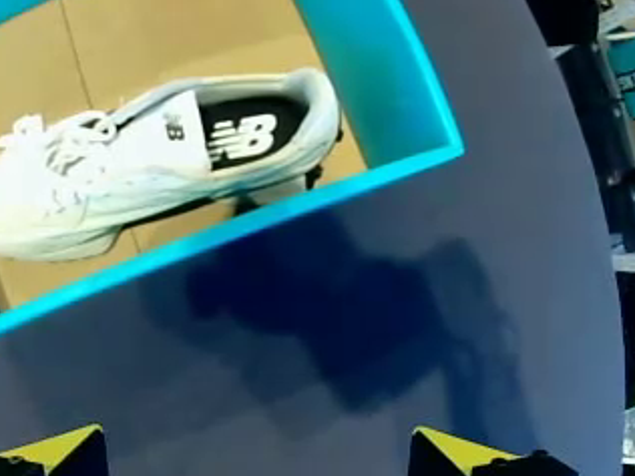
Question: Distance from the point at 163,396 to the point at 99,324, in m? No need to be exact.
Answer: ~0.08 metres

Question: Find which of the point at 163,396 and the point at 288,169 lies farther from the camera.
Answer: the point at 163,396

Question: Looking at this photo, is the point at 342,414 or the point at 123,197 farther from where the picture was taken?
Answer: the point at 342,414

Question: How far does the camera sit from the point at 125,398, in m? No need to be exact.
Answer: ~0.32 metres

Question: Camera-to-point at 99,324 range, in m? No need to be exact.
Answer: ~0.32 metres

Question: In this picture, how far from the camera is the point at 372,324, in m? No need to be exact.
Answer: ~0.38 metres

